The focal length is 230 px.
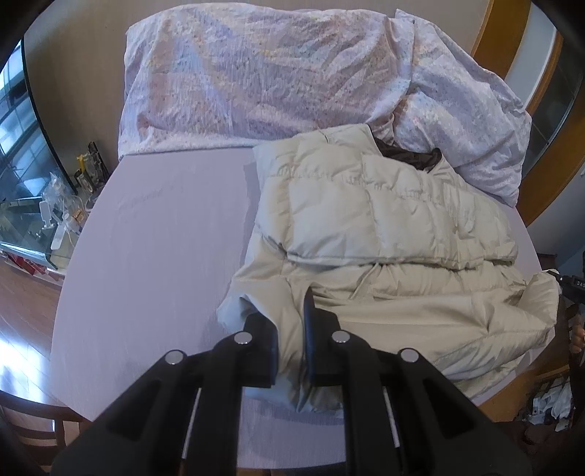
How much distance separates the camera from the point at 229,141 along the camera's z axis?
37.8 cm

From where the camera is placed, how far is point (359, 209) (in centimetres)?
23.7

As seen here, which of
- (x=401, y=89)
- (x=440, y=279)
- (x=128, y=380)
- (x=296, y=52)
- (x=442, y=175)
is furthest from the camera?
(x=442, y=175)

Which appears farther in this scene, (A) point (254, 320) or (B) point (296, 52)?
(B) point (296, 52)

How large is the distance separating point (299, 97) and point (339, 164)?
174 mm

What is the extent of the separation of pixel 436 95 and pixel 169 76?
0.556 metres

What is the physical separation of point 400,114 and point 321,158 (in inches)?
11.21

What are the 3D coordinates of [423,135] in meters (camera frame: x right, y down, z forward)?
(0.286, -0.224, 0.388)

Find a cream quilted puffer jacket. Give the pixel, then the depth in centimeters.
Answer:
[384, 220], 23.3 centimeters

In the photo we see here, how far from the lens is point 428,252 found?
23.5 cm

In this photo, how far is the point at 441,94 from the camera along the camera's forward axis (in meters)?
0.340

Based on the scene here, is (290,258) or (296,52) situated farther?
(296,52)

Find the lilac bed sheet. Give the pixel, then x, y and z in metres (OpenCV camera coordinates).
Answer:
(165, 238), at (-0.170, 0.000, 0.269)

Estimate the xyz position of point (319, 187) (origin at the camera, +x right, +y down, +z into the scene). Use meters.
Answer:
(0.032, -0.058, 0.250)

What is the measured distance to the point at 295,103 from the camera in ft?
1.143

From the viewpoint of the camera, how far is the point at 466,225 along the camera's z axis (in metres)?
0.287

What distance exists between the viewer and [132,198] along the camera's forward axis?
294 mm

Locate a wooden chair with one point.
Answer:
[33, 410]

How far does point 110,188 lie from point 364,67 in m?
0.515

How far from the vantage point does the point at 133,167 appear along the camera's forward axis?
1.084 ft
